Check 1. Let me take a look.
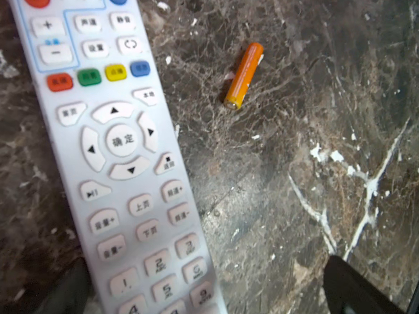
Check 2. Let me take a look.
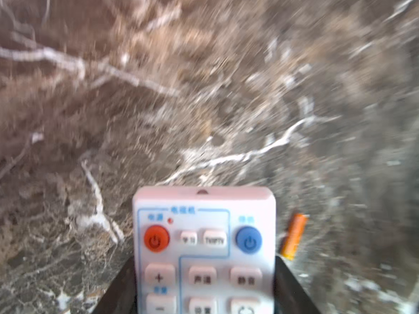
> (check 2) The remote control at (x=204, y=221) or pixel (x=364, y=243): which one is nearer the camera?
the remote control at (x=204, y=221)
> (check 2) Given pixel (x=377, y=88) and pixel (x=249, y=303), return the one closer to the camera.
pixel (x=249, y=303)
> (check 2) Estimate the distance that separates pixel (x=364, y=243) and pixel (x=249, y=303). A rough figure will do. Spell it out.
twenty-five centimetres
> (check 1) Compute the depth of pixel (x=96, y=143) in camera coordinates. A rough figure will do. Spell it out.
ten centimetres
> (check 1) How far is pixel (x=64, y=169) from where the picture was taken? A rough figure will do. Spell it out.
nine centimetres
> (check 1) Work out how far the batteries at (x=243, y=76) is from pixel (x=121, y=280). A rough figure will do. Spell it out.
eleven centimetres
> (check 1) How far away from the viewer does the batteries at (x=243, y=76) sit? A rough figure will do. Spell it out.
fourteen centimetres
